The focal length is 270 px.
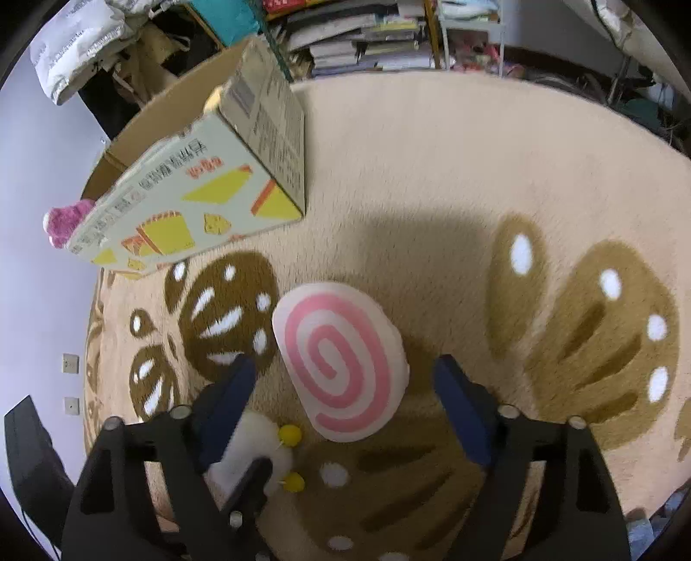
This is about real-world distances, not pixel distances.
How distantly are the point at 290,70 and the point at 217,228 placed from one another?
0.837 m

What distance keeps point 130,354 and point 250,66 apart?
0.322 meters

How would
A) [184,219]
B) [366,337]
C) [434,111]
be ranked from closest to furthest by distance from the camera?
[366,337] → [184,219] → [434,111]

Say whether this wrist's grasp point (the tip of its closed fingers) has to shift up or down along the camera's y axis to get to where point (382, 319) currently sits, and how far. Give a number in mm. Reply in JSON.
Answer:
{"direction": "up", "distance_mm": 22}

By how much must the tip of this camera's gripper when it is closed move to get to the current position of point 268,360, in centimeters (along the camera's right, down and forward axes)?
(-5.6, 1.7, 5.2)

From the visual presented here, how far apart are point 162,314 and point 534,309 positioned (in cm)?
31.9

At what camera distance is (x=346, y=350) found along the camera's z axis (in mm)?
117

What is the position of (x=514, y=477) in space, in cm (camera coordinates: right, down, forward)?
(4.1, 4.6, 4.2)

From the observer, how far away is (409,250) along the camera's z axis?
0.171m

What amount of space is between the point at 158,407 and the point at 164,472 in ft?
0.781

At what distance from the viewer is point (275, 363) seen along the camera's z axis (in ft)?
0.588

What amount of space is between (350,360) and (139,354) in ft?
0.871

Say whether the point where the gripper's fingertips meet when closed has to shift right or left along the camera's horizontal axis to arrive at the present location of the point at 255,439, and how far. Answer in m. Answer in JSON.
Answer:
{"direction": "left", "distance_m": 0.057}

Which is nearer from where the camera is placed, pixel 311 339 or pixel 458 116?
pixel 311 339

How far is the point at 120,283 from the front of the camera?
0.884 ft

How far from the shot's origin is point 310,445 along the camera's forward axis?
161mm

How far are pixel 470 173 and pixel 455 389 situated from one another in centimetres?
16.0

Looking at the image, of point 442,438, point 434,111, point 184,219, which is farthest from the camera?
point 434,111

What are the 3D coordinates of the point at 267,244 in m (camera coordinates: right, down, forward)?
(-0.061, -0.034, 0.204)

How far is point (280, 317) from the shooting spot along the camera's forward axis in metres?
0.131

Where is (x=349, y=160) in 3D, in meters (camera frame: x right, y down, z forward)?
(0.004, -0.105, 0.205)

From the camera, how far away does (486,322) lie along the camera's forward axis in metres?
0.146

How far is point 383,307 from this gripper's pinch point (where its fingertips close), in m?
0.050

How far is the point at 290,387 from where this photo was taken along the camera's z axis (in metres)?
0.173

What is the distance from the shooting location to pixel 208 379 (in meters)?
0.197

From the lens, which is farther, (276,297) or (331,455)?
(276,297)
